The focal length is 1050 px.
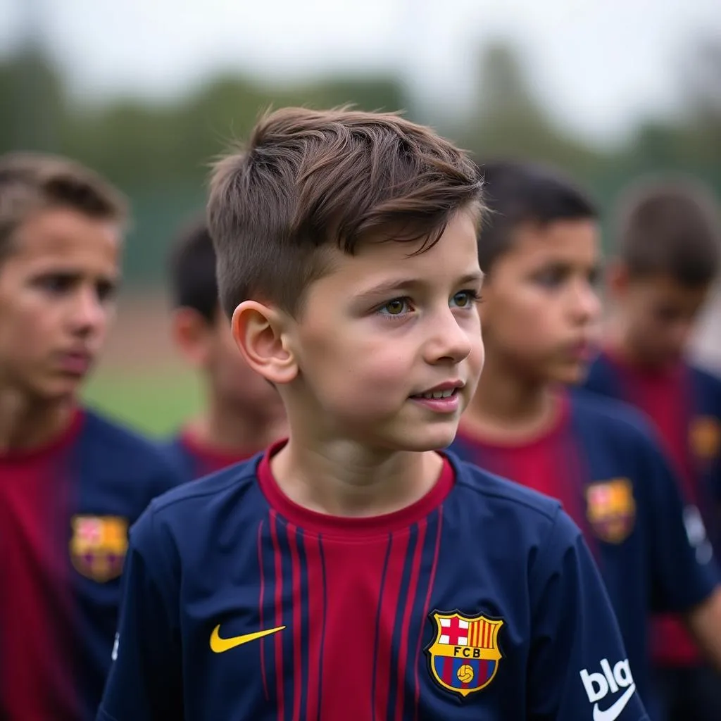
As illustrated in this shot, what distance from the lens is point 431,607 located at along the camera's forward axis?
87.7 inches

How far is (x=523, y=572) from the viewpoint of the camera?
2.23m

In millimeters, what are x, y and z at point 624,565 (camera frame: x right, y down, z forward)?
(803, 625, 3211)

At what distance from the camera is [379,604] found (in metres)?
2.22

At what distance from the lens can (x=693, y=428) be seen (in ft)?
15.4

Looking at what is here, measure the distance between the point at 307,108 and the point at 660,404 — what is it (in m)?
2.73

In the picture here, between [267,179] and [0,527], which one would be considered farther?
[0,527]

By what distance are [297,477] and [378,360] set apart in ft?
1.44

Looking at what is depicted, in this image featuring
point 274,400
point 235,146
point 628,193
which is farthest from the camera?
point 628,193

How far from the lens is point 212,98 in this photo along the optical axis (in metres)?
31.0

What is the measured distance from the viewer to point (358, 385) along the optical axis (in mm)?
2160

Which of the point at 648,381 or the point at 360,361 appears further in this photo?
the point at 648,381

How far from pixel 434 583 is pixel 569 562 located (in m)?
0.29

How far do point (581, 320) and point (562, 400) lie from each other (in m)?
0.29

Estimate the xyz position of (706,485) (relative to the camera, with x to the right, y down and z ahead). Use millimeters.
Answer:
(1510, 545, 4598)

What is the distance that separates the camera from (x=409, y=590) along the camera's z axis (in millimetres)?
2238

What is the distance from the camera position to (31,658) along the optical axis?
10.2ft

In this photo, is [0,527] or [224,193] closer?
[224,193]

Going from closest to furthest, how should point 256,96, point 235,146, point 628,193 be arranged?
point 235,146
point 628,193
point 256,96

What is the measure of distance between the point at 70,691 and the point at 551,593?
1.61m

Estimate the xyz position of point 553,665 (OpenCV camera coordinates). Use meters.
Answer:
(0.41, 0.65, 2.25)

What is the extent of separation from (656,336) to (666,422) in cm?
42

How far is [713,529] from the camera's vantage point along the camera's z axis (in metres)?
4.52
